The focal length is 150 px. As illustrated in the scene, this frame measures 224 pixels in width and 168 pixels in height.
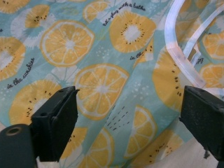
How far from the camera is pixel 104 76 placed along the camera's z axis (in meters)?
0.142

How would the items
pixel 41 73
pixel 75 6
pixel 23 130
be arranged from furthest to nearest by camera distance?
pixel 75 6, pixel 41 73, pixel 23 130

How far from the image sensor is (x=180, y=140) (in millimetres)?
120

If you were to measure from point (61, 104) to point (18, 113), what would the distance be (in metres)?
0.076

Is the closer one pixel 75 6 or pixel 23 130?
pixel 23 130

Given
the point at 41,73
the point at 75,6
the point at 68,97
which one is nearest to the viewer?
the point at 68,97

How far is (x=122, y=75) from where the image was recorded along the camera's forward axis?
0.459 ft

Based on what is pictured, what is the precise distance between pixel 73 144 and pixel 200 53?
0.158m

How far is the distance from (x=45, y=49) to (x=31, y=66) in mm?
22

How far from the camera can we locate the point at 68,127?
0.084m

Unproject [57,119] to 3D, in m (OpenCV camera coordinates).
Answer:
(-0.024, 0.016, 0.068)

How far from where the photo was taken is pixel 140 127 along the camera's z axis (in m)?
0.107

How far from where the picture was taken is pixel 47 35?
0.522 feet

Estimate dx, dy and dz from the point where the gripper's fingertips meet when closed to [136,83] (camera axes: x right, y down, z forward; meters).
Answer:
(0.005, -0.007, 0.005)

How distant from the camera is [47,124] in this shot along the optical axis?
0.065 m

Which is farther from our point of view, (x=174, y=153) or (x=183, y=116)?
(x=174, y=153)

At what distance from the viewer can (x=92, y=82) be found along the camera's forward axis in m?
0.141

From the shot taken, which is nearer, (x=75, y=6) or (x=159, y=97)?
(x=159, y=97)

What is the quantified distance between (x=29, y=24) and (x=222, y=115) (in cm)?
18.1

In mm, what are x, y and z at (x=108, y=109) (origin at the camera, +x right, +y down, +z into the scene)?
(-2, 21, 126)

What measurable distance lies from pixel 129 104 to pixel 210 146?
5.5cm

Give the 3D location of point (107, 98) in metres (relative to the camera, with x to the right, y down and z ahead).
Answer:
(-0.004, 0.012, 0.132)

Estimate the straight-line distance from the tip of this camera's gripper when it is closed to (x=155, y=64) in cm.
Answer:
2.9

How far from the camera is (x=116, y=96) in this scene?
13.1 cm

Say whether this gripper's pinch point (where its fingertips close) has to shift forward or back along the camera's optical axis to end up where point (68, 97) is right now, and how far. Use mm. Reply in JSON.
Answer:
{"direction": "back", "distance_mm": 28}

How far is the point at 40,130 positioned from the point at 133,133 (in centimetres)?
6.3

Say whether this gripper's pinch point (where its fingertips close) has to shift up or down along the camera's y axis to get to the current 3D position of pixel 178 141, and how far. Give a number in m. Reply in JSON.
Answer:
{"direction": "down", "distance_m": 0.040}
